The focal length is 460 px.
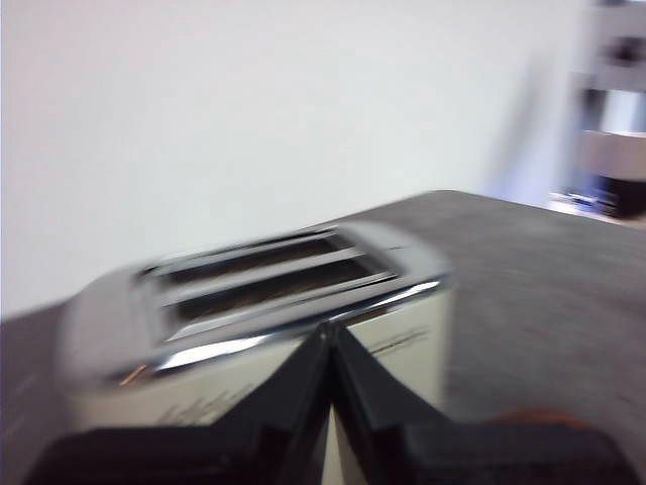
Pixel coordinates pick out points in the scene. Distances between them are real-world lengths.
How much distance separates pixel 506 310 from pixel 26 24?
714 millimetres

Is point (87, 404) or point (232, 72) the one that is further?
point (232, 72)

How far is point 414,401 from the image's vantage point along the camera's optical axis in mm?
86

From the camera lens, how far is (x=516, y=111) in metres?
1.261

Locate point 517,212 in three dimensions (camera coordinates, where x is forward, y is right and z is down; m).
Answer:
(0.981, 0.398, -0.065)

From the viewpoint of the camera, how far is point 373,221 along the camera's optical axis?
3.178 ft

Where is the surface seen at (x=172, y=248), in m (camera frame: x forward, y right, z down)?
(0.772, -0.267, 0.008)

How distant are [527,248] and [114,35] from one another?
725 millimetres

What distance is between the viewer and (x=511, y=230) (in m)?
0.886

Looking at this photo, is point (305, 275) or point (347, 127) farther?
point (347, 127)

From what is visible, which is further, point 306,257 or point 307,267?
point 306,257

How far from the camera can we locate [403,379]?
30.6cm

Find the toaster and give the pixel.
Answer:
[274, 293]

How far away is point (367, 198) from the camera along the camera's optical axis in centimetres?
101.9

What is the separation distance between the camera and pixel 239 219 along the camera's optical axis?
836 mm

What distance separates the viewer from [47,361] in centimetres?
54.1

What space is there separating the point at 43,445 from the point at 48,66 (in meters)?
0.465

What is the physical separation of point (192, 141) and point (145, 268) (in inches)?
18.06
